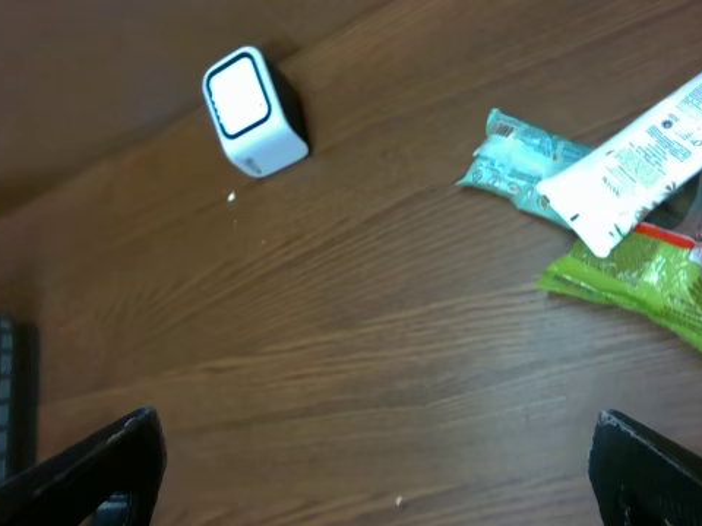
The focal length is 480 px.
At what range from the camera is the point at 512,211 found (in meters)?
0.439

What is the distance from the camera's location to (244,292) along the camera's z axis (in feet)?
1.908

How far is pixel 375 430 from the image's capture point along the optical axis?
460mm

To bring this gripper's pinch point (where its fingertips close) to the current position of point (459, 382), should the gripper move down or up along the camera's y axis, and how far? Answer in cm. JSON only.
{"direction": "down", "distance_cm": 7.5}

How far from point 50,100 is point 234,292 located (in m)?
0.394

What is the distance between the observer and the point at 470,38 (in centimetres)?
50.0

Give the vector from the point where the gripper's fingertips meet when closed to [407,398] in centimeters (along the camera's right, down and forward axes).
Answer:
(5.0, 9.5, 35.6)

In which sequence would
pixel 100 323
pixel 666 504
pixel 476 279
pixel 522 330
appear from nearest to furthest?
pixel 666 504 < pixel 522 330 < pixel 476 279 < pixel 100 323

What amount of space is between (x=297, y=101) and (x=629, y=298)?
0.438 metres

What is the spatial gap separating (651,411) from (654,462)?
345mm

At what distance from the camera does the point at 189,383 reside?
1.952 feet

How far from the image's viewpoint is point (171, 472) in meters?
0.579

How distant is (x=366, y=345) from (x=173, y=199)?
1.238 ft

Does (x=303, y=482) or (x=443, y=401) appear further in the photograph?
(x=303, y=482)

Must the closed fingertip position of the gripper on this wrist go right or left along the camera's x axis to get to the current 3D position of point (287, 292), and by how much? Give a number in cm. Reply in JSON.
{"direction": "left", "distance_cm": 7.7}

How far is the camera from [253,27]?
0.588 meters

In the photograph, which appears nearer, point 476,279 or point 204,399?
point 476,279

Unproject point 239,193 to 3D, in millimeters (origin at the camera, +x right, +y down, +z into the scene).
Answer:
(-144, -90, 622)

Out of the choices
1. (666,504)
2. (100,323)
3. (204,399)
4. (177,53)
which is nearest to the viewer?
(666,504)

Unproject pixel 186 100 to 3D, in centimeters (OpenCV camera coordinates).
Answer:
(-23.9, -23.8, 70.1)

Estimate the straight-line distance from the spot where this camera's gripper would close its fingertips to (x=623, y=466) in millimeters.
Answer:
46

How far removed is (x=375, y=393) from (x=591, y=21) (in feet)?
1.368

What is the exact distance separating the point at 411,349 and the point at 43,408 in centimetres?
60.3

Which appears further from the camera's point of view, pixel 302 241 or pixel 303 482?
pixel 302 241

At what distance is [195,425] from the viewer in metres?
0.576

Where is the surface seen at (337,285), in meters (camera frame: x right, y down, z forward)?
(-0.014, 0.025, 0.517)

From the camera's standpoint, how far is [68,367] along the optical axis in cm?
72.4
